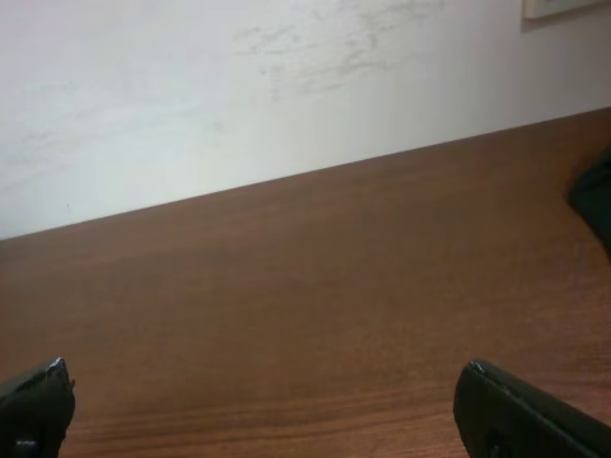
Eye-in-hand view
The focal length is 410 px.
From the lens, the spot at 537,168 is about 52.0cm away.
Judging by eye, the spot at 477,283 is 36.7cm from the camera.
Comparing how far the spot at 456,216 and the spot at 391,295 are from the camera, the farther is the spot at 456,216.
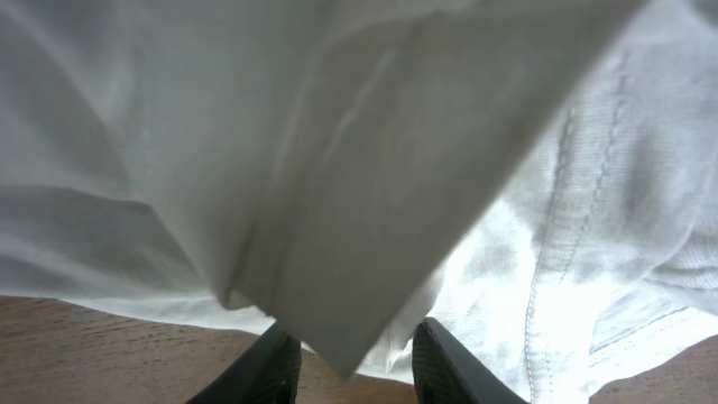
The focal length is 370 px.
From the lens, the spot at 468,295 is about 10.5cm away.
Judging by eye, the spot at 450,299 is 10.7cm from the camera.
